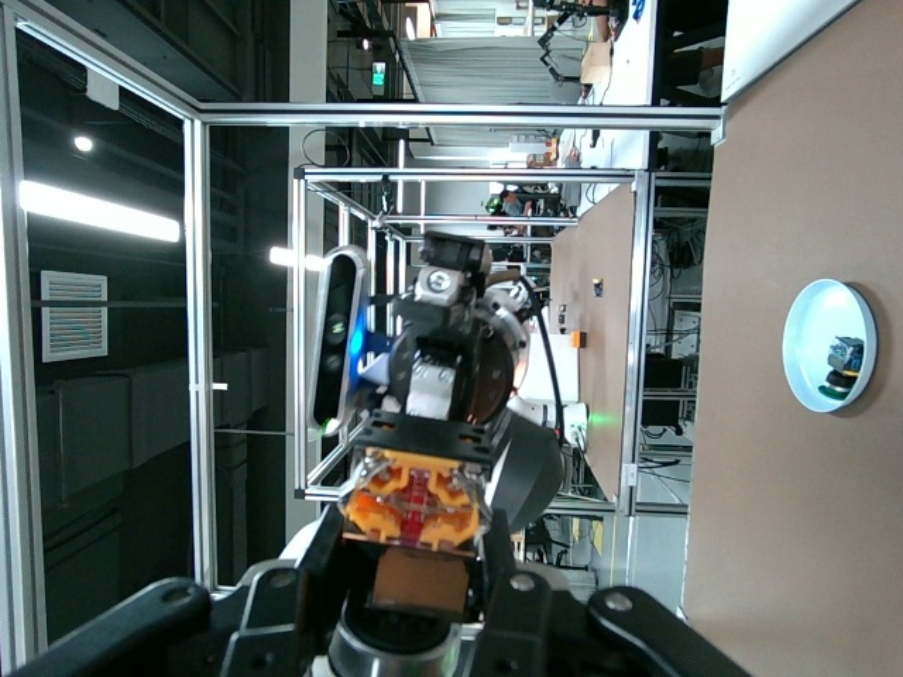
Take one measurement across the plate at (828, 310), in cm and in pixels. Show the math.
Real span ≈ 17.6 cm
Edge pixels: (830, 279), (830, 411)
Span in the image = 411 - 279 = 132 px
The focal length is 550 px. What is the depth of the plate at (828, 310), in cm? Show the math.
Distance = focal length × real span / span in the image = 550 × 17.6 / 132 = 73.3 cm
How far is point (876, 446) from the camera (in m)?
0.655
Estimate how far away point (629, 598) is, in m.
0.107
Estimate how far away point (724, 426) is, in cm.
107.6
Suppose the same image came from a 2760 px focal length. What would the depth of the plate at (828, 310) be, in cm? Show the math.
Distance = focal length × real span / span in the image = 2760 × 17.6 / 132 = 368.0 cm
